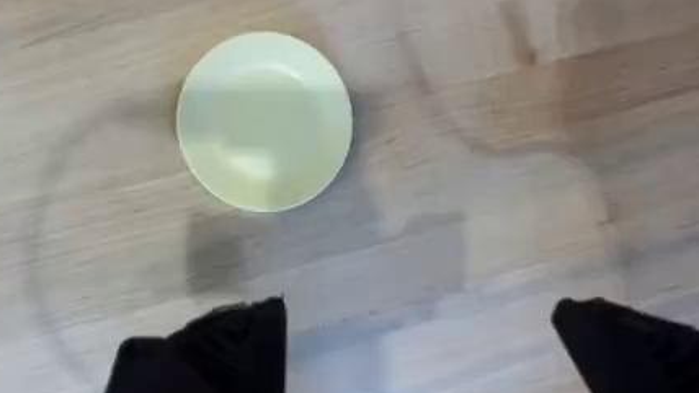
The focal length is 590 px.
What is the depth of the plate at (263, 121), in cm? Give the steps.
Physical size ≈ 11.6 cm
Edge pixels: (263, 31), (263, 212)
Size in pixels = 212 − 31 = 181 px
Depth = focal length × physical size ÷ size in pixels = 590 × 11.6 ÷ 181 = 37.8 cm
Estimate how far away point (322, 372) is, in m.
0.43
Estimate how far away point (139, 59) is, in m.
0.38
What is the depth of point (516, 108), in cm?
41.1
